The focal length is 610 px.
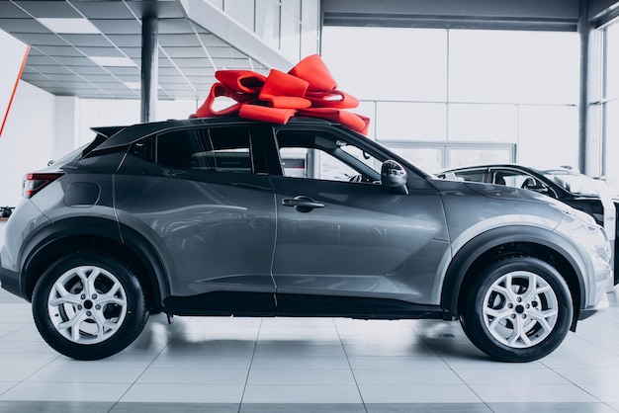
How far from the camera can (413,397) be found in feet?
9.98

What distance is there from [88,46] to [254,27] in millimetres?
3630

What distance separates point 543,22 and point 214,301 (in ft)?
53.1

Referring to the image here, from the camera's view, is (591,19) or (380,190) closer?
(380,190)

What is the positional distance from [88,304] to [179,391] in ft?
2.96

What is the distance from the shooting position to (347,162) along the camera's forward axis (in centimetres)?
380

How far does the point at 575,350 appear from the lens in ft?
13.6

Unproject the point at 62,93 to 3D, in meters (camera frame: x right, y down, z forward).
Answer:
(-7.71, -3.54, 18.98)

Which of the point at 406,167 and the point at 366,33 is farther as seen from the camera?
the point at 366,33

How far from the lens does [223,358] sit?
3.83 metres

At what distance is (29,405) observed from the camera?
2.84m

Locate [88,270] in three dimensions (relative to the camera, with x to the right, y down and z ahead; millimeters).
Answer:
(-1313, 379, 3611)

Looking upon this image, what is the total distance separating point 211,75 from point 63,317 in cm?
1179

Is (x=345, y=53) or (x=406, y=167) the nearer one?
(x=406, y=167)

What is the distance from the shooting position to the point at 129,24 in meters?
10.9

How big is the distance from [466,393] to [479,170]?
4.89 metres

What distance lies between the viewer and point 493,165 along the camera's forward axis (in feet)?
24.3

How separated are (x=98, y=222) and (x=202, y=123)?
86 cm

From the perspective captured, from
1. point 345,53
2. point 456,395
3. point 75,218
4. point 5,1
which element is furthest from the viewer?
point 345,53

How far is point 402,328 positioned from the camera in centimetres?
487

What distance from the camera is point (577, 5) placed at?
16.8m

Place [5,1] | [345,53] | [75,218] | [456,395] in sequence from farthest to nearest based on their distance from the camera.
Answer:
[345,53]
[5,1]
[75,218]
[456,395]

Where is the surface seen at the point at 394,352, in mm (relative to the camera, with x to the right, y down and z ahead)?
(561, 968, 4035)
